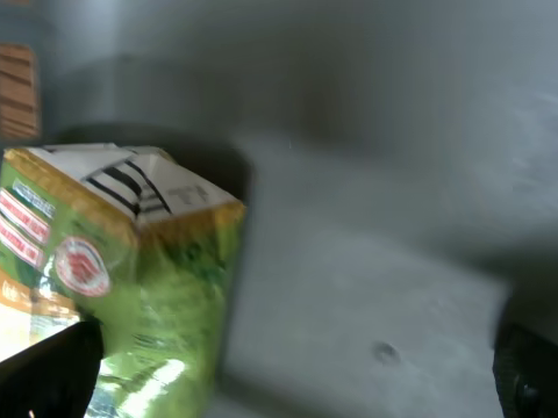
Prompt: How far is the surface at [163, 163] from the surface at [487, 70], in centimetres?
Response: 8.6 centimetres

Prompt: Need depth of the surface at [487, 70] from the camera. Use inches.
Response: 3.4 inches from the camera.

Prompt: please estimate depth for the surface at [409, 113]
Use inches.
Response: Maybe 3.8 inches.

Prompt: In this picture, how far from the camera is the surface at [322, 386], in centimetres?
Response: That's 12.5 centimetres.

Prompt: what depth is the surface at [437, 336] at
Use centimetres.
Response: 10.6 centimetres from the camera.

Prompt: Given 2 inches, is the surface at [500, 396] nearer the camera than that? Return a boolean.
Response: False

